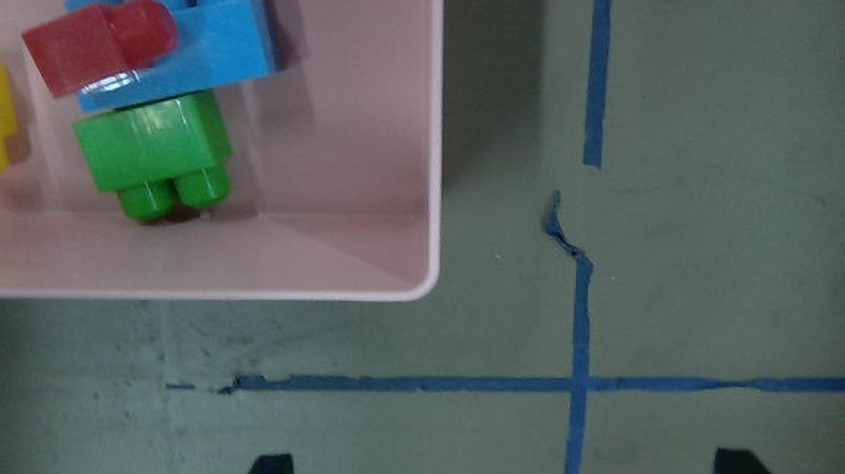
How far into the scene is the red block, counting from the camera, in metres? Answer in a sentence.
Answer:
The distance between the lens and the red block is 0.307 metres.
I need the width of the red block. Give it in metres. Tell me briefly.
Answer:
In reality, the red block is 0.030 metres wide.
Depth reading at the blue brick, in metres? Answer in a sentence.
Answer:
The camera sees the blue brick at a depth of 0.329 metres.
Not the pixel distance, the real one: how far is the red block at (96, 43) from the blue brick at (225, 49), in metres? Answer in a sentence.
Answer:
The distance of the red block at (96, 43) from the blue brick at (225, 49) is about 0.055 metres.
The red block, length end to end, in metres? Answer in a sentence.
Answer:
Measured along its longest side, the red block is about 0.064 metres.
